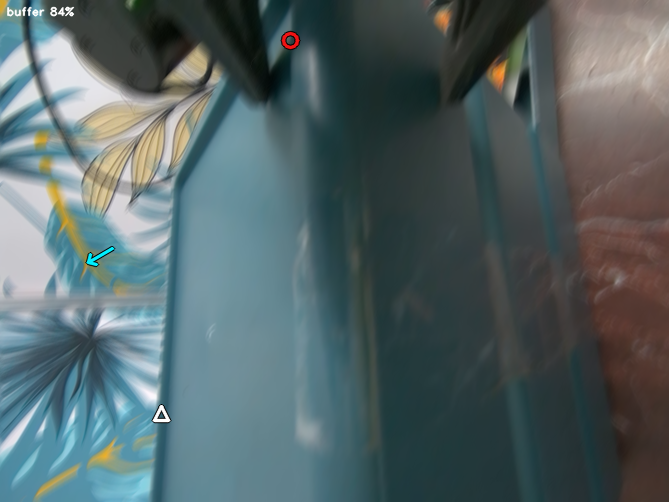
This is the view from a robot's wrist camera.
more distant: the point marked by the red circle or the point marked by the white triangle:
the point marked by the white triangle
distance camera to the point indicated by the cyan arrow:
0.69 m
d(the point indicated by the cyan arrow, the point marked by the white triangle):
0.69 m
